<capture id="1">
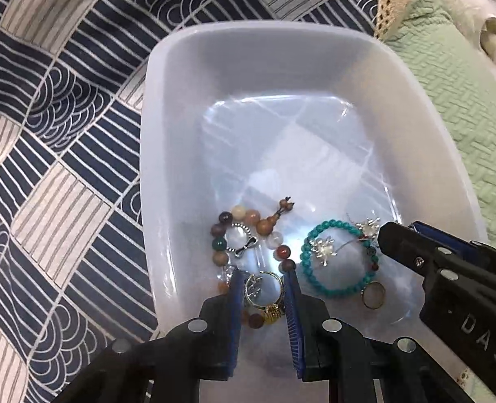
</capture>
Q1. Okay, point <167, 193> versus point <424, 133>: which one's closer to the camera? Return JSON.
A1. {"value": "point <167, 193>"}

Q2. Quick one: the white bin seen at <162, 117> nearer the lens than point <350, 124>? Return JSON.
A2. {"value": true}

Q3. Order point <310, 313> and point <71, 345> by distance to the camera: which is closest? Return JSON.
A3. {"value": "point <310, 313>"}

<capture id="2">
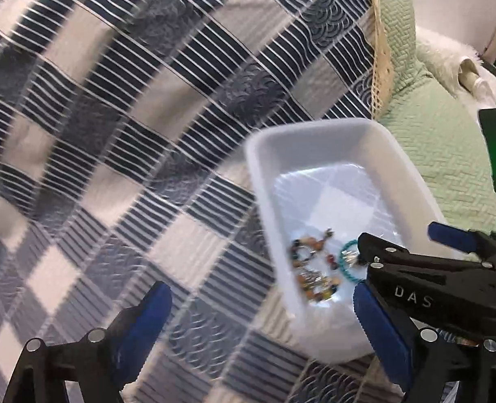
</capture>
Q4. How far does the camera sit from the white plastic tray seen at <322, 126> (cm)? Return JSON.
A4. {"value_cm": 32.8}

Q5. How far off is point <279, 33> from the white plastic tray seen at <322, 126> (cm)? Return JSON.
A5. {"value_cm": 14.1}

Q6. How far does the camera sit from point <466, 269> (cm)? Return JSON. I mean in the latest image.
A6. {"value_cm": 9.1}

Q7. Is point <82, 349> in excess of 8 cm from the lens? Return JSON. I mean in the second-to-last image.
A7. {"value": true}

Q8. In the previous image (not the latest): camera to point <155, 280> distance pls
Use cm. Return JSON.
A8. {"value_cm": 9.8}

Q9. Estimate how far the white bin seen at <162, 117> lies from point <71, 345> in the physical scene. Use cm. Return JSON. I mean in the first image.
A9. {"value_cm": 16.4}

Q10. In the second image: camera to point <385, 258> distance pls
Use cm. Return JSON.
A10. {"value_cm": 13.3}

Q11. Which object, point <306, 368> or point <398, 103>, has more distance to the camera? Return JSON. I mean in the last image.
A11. {"value": "point <398, 103>"}

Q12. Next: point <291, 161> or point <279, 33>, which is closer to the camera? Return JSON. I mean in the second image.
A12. {"value": "point <279, 33>"}

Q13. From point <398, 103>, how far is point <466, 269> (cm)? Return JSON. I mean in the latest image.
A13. {"value_cm": 36.5}

